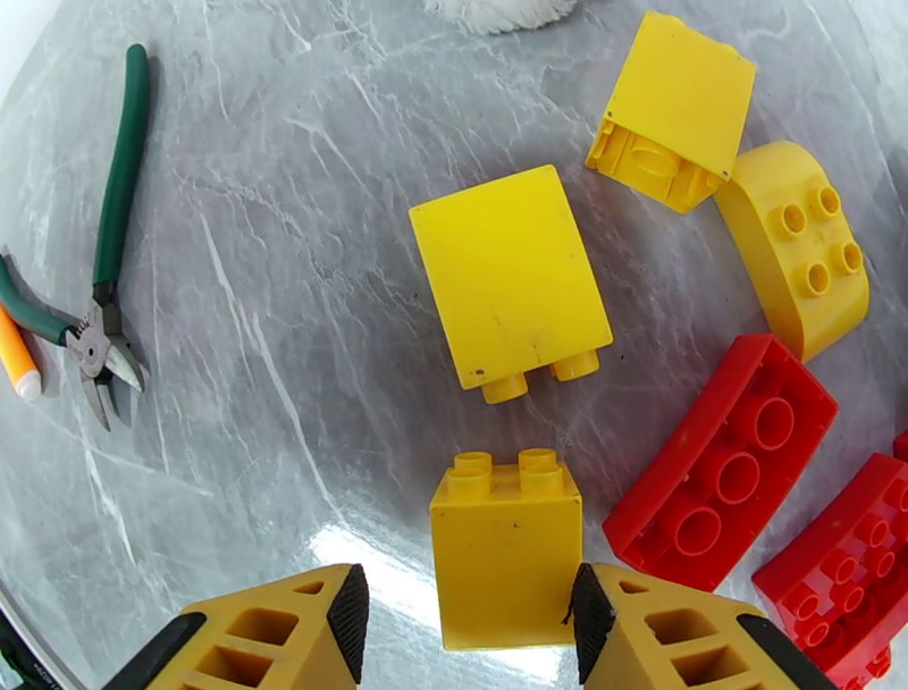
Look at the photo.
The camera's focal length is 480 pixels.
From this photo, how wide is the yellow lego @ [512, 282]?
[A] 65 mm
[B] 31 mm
[B] 31 mm
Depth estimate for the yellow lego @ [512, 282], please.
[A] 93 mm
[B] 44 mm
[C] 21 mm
[A] 93 mm
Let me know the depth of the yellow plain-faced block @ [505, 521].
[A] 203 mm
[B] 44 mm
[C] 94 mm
[C] 94 mm
